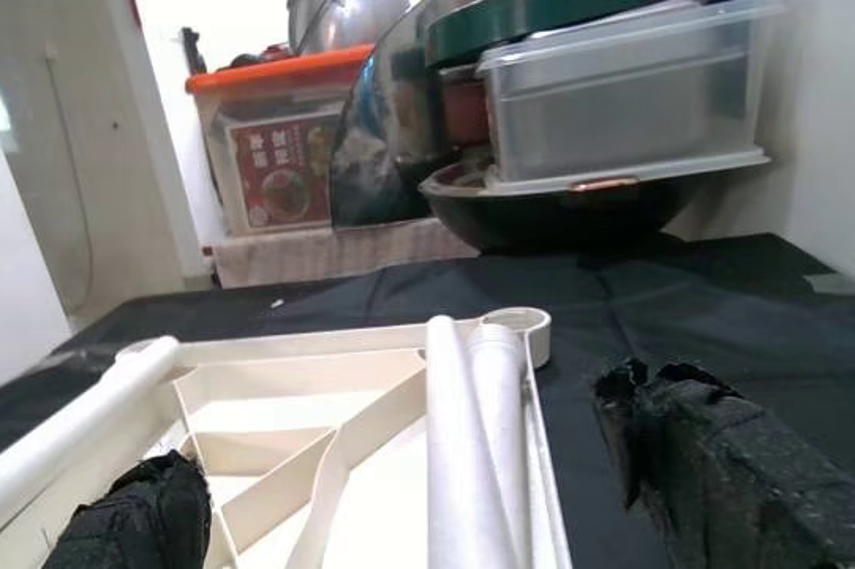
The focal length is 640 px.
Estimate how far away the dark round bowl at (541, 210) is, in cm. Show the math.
Actual size ~ 28.6 cm
Opposite edges: (432, 205), (674, 217)
Size in the image = sqrt((674 - 432)**2 + (217 - 205)**2) = 242 px
Depth = focal length * actual size / size in the image = 640 * 28.6 / 242 = 75.6 cm
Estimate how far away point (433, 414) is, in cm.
33.4
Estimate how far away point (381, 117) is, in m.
1.065
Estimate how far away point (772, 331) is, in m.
0.474
